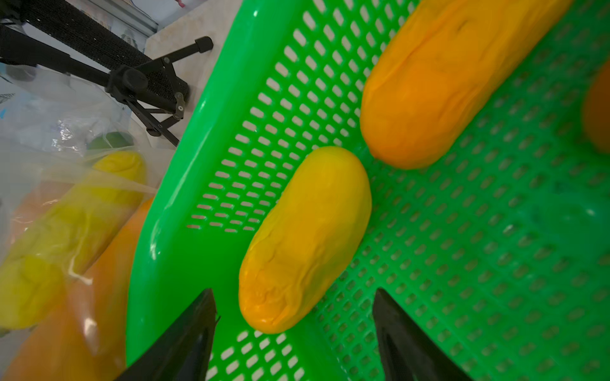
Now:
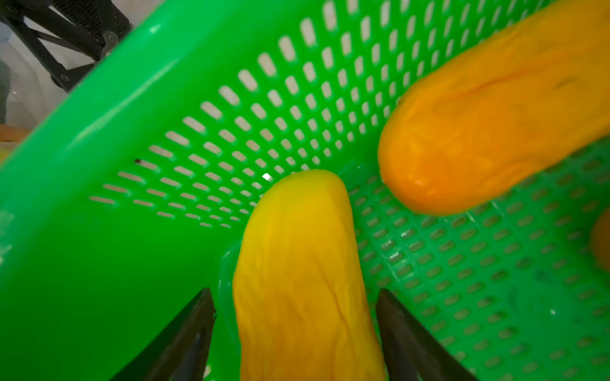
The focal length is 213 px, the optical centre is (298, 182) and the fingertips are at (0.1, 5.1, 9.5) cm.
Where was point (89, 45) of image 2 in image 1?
[169, 105]
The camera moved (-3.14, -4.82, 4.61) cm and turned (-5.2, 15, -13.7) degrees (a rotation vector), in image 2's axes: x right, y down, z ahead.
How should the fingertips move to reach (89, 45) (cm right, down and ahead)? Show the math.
Match in image 1: (169, 105)
Lens distortion: small, but non-square pixels can throw off triangulation
Depth by eye ≈ 17.8 cm
Right of the camera ≈ -17.5 cm
Down from the camera ≈ -10.7 cm
From the fingertips = (right, down, depth) - fingertips = (-17.5, -10.7, 17.8) - (0.1, 5.1, 9.5) = (-17.6, -15.8, 8.3) cm
Is that point where the fingertips would close? no
